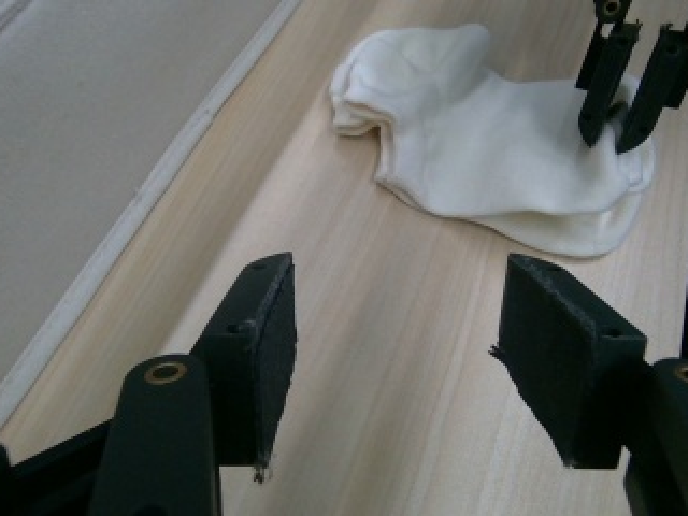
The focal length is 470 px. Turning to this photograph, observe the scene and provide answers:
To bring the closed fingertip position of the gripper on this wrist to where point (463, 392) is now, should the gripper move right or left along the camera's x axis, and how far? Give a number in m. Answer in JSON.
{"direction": "right", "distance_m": 0.032}

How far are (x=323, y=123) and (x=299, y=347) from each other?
11.0cm

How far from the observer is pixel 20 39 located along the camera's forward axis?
123mm

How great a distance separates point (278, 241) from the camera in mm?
199

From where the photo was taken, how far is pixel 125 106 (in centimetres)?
17.0

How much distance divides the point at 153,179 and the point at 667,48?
200 millimetres

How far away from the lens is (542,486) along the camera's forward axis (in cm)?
16.0

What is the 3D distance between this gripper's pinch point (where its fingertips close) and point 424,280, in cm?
8.1

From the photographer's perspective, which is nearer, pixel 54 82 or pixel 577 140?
pixel 54 82

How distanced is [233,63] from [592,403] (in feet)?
0.709

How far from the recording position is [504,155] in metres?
0.212

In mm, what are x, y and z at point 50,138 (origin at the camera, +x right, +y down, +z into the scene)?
(-89, -36, 144)

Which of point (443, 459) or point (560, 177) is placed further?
point (560, 177)

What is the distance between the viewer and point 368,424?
16.9cm

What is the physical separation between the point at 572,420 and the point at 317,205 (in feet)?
0.491

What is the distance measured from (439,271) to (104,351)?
135 mm

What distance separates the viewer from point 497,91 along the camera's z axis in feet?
0.768

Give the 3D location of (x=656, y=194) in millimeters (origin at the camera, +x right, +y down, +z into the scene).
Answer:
(146, -30, 211)

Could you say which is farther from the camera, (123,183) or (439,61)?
(439,61)

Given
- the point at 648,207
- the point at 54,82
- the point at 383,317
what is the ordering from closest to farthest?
the point at 54,82 → the point at 383,317 → the point at 648,207

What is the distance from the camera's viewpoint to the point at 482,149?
0.709 ft

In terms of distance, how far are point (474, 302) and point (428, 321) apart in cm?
2.1

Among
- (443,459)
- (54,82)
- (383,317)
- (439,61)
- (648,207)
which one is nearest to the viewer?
(54,82)

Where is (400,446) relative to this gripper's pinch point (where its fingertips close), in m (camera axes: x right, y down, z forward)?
(0.007, 0.060, 0.053)

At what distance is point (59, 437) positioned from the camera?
0.544 ft

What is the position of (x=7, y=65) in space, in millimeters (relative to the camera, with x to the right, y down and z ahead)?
(-87, -50, 123)

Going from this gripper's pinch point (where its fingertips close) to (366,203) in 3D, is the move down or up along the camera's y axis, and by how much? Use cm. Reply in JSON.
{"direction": "up", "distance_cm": 3.2}
